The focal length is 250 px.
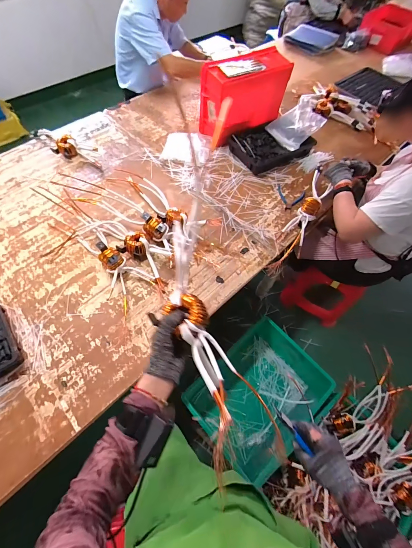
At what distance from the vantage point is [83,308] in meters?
0.821

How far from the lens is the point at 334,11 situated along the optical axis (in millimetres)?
1882

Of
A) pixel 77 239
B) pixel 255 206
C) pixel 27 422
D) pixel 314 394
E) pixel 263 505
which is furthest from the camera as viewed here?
pixel 314 394

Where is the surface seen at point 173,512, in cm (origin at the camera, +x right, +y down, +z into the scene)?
(-5.6, 41.1, 43.2)

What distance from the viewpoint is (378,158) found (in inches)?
48.91

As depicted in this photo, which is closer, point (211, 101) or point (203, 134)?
point (211, 101)

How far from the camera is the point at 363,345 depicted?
0.997m

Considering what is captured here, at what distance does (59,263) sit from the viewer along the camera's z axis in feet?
2.936

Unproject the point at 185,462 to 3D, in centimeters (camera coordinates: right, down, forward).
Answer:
(-4.5, 42.2, 56.2)

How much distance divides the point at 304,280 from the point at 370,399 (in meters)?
0.630

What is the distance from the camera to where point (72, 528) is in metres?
0.288

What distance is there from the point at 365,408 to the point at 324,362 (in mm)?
537

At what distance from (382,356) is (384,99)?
88.7 centimetres

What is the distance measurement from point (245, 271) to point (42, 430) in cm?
74.4

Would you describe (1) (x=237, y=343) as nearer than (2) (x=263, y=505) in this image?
No

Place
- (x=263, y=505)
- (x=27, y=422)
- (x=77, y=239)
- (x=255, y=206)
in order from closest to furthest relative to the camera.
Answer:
(x=263, y=505) → (x=27, y=422) → (x=77, y=239) → (x=255, y=206)

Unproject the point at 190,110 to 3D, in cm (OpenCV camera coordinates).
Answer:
(-8.1, -88.0, 134.7)

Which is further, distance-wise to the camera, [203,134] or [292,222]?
[203,134]

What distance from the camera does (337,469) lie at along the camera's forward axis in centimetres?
45.2

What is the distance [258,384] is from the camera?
1.249 metres

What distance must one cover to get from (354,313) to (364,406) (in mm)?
452

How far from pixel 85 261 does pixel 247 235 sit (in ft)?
1.991

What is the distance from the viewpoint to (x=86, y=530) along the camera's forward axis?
0.289 metres
